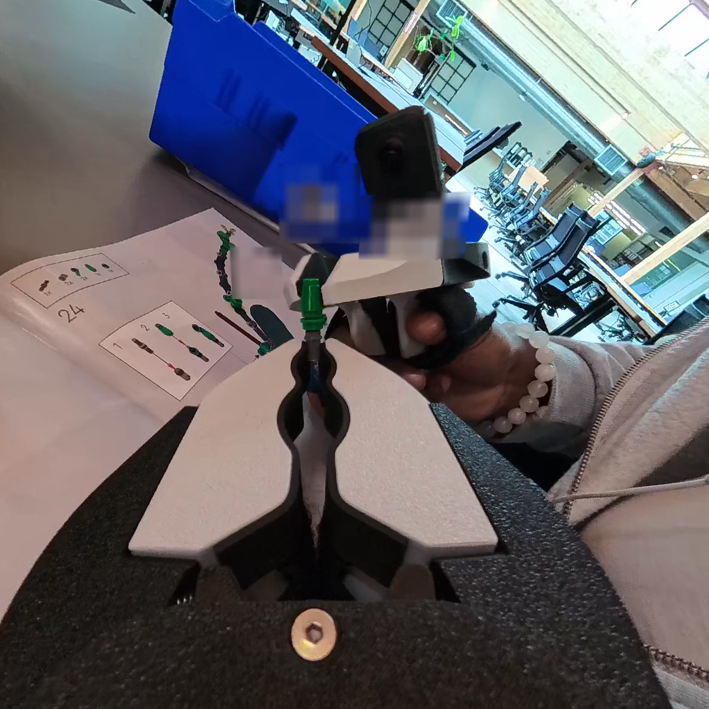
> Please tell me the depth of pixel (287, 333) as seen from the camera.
approx. 25.1 cm
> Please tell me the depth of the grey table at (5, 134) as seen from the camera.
approx. 20.8 cm
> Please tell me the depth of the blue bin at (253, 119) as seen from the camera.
approx. 28.2 cm
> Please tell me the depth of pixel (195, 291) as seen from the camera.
approx. 22.2 cm
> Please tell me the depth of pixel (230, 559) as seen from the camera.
approx. 6.2 cm
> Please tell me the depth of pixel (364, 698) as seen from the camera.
approx. 4.3 cm
